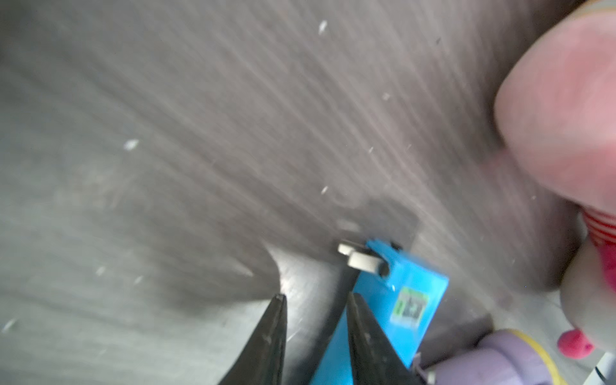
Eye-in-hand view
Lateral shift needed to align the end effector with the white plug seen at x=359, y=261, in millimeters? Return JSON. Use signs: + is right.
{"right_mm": 20}
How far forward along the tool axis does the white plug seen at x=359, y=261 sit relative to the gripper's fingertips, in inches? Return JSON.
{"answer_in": 0.3}
